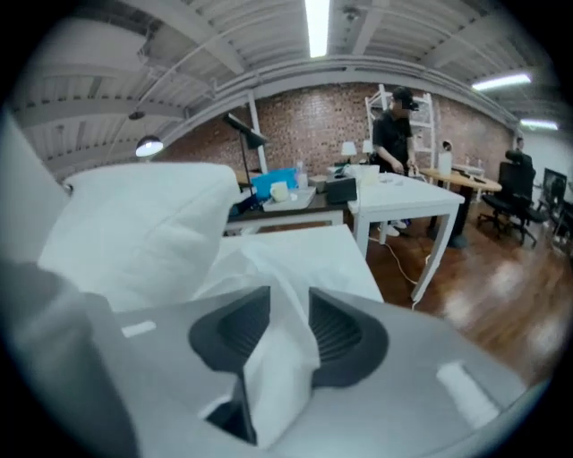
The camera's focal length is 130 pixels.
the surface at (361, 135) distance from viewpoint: 2.1 m
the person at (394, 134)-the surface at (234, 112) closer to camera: the person at (394, 134)
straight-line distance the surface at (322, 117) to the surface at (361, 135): 0.8 m
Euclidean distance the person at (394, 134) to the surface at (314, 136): 1.6 m
